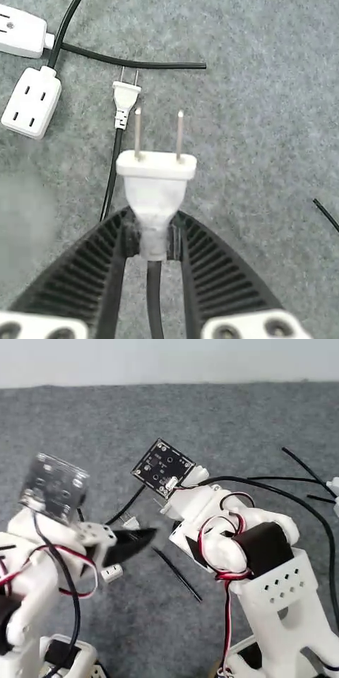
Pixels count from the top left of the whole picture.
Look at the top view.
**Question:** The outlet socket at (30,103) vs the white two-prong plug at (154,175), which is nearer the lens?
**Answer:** That would be the white two-prong plug.

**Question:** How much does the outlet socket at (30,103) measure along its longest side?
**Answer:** I'd guess 5.6 cm.

